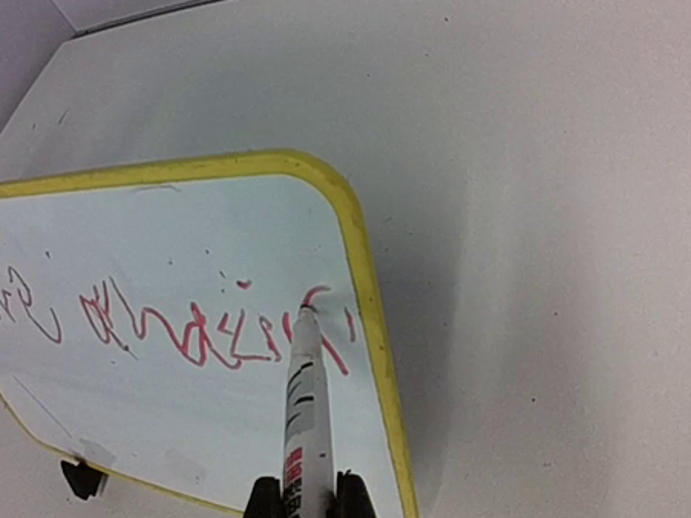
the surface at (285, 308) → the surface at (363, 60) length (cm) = 36.6
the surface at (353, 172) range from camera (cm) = 40.5
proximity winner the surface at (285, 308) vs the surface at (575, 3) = surface at (285, 308)
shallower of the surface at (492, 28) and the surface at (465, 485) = surface at (465, 485)
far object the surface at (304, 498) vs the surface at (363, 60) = surface at (363, 60)
